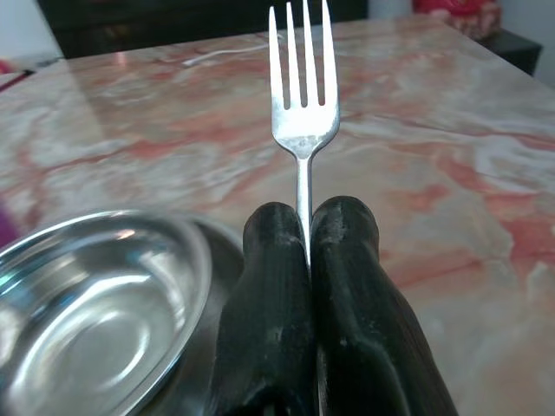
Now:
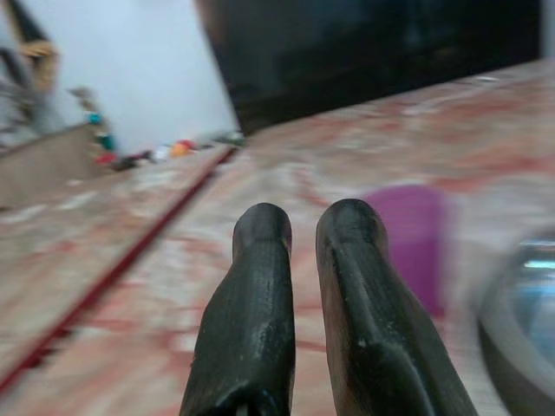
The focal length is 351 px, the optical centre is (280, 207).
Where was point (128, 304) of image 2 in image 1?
out of view
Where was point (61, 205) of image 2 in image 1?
out of view
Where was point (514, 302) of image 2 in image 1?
[34, 305]
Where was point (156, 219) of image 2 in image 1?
out of view
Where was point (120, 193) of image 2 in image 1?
out of view
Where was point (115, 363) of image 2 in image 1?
out of view
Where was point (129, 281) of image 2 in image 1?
out of view
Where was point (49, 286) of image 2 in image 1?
out of view
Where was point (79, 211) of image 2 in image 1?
out of view
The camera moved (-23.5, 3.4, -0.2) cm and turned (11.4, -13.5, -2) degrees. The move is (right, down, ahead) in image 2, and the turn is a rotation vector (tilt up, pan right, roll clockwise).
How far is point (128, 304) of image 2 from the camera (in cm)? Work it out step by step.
Same point in image 1: out of view, so can't triangulate
Depth ≈ 37.6 cm
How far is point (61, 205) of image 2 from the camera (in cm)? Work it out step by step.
Same point in image 1: out of view, so can't triangulate
Depth ≈ 87.9 cm
